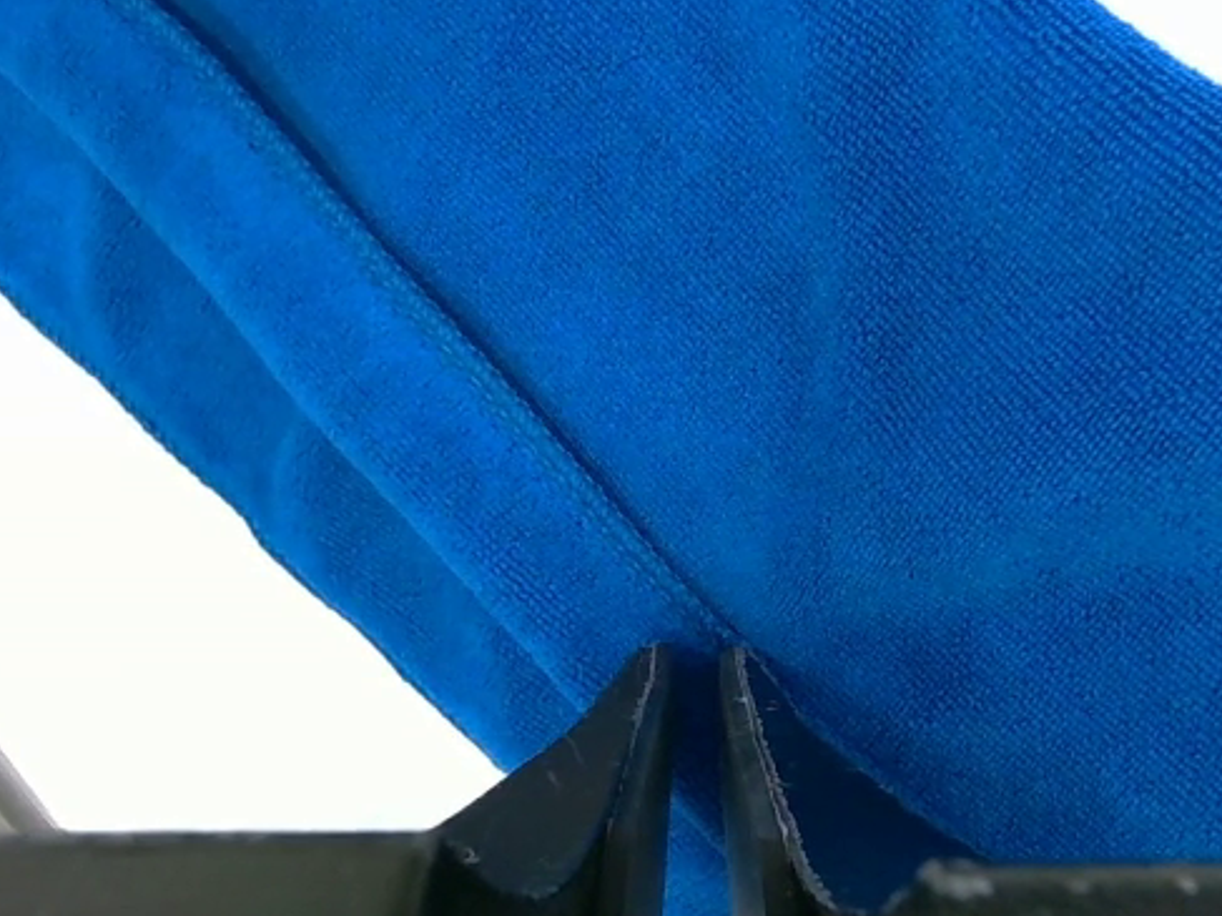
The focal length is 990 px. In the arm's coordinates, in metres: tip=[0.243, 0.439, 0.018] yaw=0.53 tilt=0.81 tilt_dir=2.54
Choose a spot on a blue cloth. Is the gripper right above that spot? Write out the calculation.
Blue cloth: pixel (809, 299)
Where the gripper would land: (693, 671)
Error right in the image: about 0.017 m
Error up in the image: about 0.054 m
Image right, in the arm's axes = (cos(yaw), sin(yaw)) = (cos(0.53), sin(0.53)) = (0.863, 0.506)
Image up, in the arm's axes = (-sin(yaw), cos(yaw)) = (-0.506, 0.863)
Move = error right * image right + error up * image up = 0.017 * (0.863, 0.506) + 0.054 * (-0.506, 0.863) = (-0.013, 0.055) m
New position = tip + move = (0.243, 0.439) + (-0.013, 0.055) = (0.230, 0.494) m
Distance to move = sqrt((-0.013)^2 + 0.055^2) = 0.057 m
Lined up (within 0.02 m)? 0.057 >= 0.02, so no
